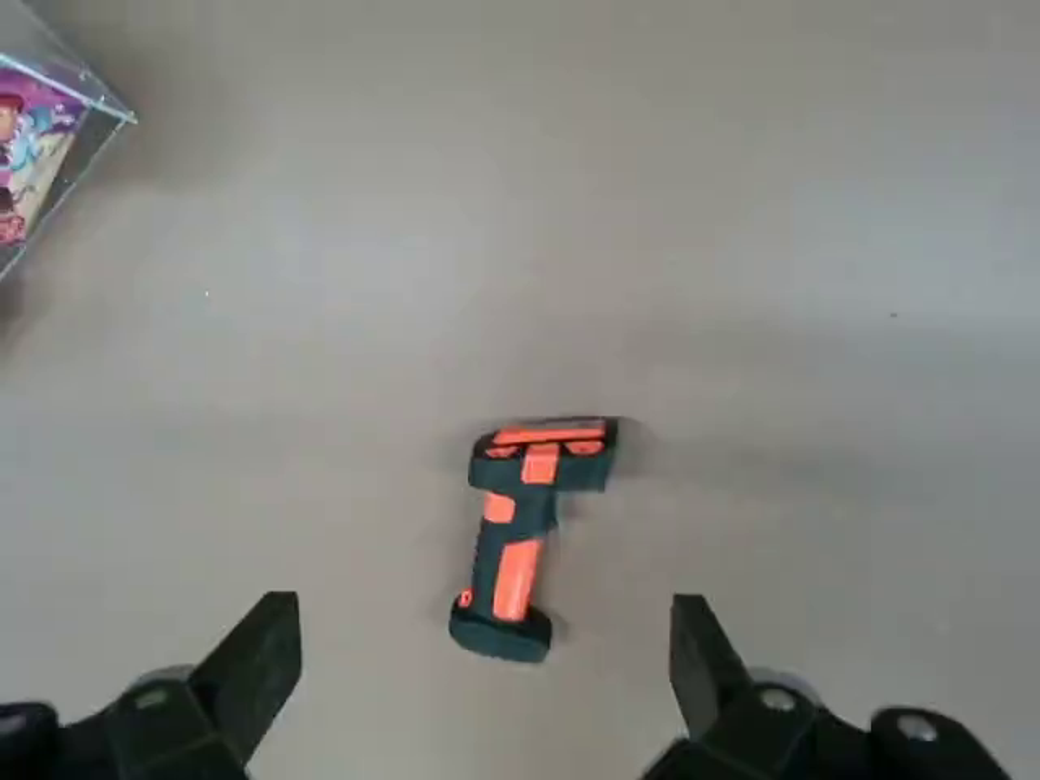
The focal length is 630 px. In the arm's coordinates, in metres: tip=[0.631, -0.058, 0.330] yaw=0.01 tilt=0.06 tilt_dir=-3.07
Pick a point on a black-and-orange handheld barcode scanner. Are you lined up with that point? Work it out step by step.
Black-and-orange handheld barcode scanner: at (532, 462)
Where the gripper would land: (545, 409)
Offset right in the picture ≈ -0.007 m
Offset up in the picture ≈ -0.027 m
Picture right, in the arm's axes = (cos(yaw), sin(yaw)) = (cos(0.01), sin(0.01)) = (1.000, 0.010)
Picture up, in the arm's axes = (-sin(yaw), cos(yaw)) = (-0.010, 1.000)
Move = offset right * picture right + offset up * picture up = -0.007 * (1.000, 0.010) + (-0.027) * (-0.010, 1.000) = (-0.007, -0.027) m
New position = tip + move = (0.631, -0.058) + (-0.007, -0.027) = (0.624, -0.085) m
Length of the move = sqrt((-0.007)^2 + (-0.027)^2) = 0.028 m
Lined up (within 0.02 m)? 0.028 >= 0.02, so no
